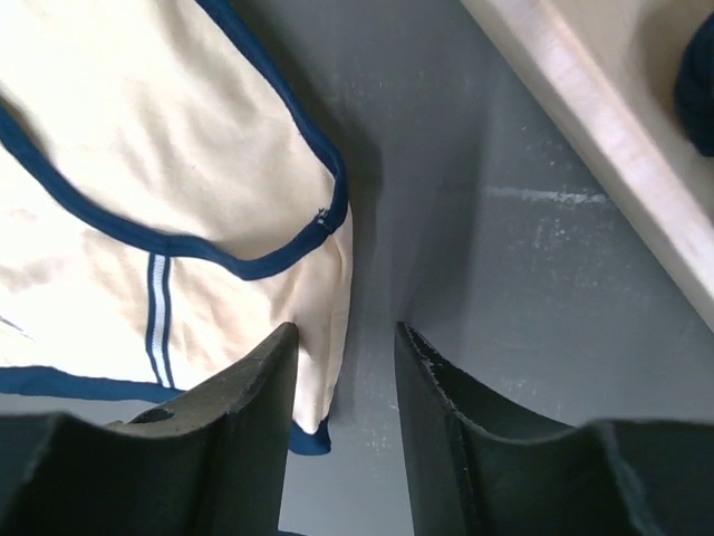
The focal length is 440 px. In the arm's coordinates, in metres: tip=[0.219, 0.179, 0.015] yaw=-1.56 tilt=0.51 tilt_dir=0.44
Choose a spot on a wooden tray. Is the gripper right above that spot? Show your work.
Wooden tray: at (598, 97)
Going straight down, the gripper lands at: (346, 331)
Gap right in the picture ≈ 0.052 m
Gap up in the picture ≈ 0.076 m
Picture right, in the arm's axes = (cos(yaw), sin(yaw)) = (cos(-1.56), sin(-1.56)) = (0.011, -1.000)
Picture up, in the arm's axes = (-sin(yaw), cos(yaw)) = (1.000, 0.011)
Move = gap right * picture right + gap up * picture up = 0.052 * (0.011, -1.000) + 0.076 * (1.000, 0.011) = (0.077, -0.051) m
Target = tip + move = (0.219, 0.179) + (0.077, -0.051) = (0.296, 0.128) m
Distance to move = sqrt(0.077^2 + (-0.051)^2) = 0.092 m
Lined up (within 0.02 m)? 0.092 >= 0.02, so no
